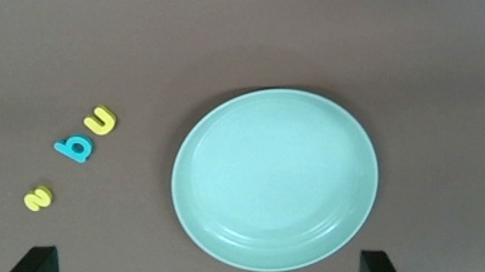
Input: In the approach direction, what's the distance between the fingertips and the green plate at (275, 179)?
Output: 35 centimeters
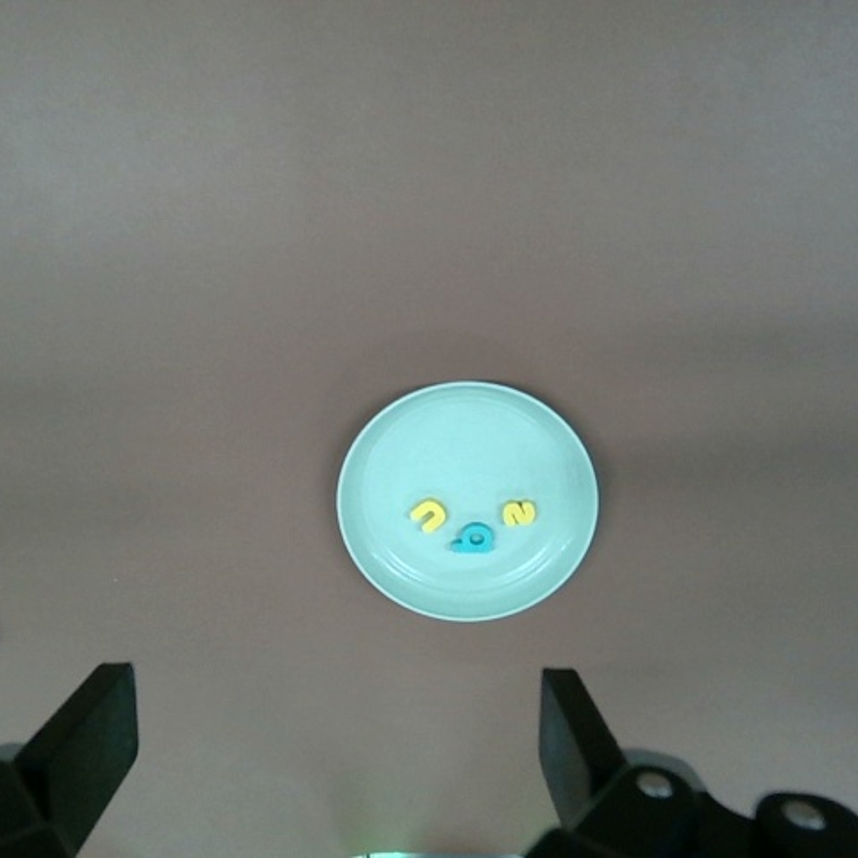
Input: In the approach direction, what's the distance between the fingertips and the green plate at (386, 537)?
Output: 39 centimeters
